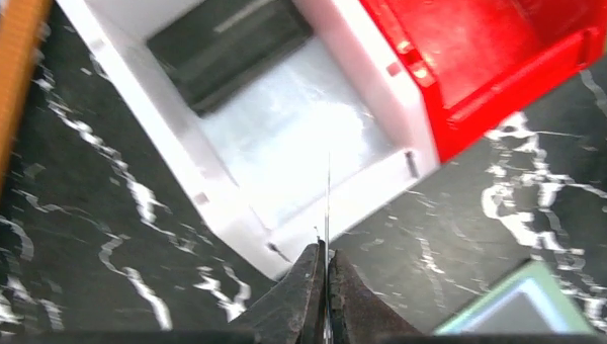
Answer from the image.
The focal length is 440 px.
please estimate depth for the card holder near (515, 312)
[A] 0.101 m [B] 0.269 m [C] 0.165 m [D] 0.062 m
[B]
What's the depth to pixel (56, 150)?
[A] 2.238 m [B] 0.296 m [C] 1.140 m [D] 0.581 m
[B]
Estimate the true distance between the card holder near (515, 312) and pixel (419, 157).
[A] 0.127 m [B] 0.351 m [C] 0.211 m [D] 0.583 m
[A]
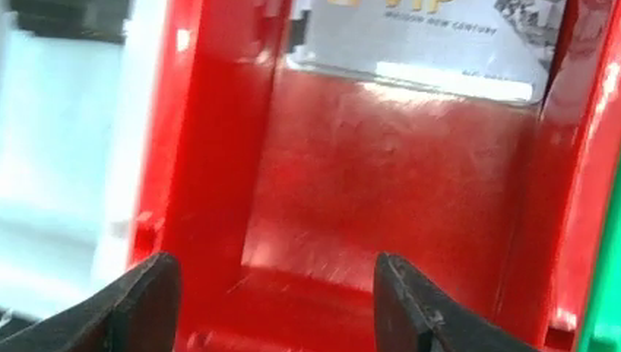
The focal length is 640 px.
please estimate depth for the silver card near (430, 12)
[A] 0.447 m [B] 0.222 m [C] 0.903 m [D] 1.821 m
[B]
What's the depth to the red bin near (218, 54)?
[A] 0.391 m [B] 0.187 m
[B]
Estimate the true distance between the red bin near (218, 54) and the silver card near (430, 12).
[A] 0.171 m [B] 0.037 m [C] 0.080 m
[C]
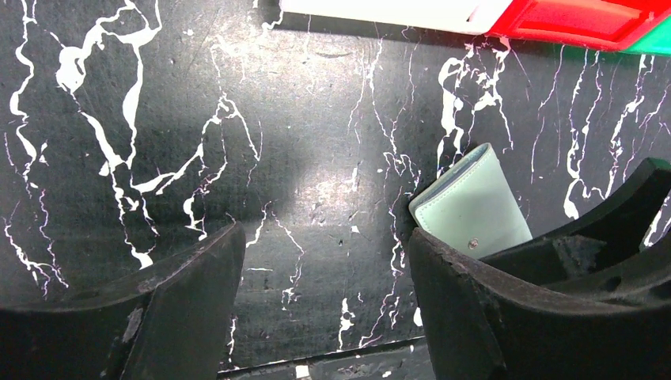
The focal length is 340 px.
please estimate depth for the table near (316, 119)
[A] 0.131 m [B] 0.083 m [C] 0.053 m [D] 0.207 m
[D]
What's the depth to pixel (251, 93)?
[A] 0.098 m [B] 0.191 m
[B]
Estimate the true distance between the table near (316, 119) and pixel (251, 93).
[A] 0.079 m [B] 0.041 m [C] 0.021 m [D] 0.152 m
[B]
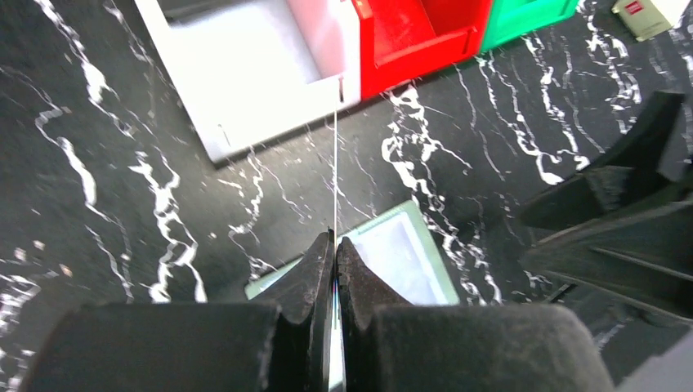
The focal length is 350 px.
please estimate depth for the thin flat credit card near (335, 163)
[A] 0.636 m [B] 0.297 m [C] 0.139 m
[B]
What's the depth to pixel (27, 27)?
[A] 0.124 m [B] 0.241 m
[B]
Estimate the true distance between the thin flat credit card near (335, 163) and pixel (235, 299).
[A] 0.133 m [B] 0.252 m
[A]
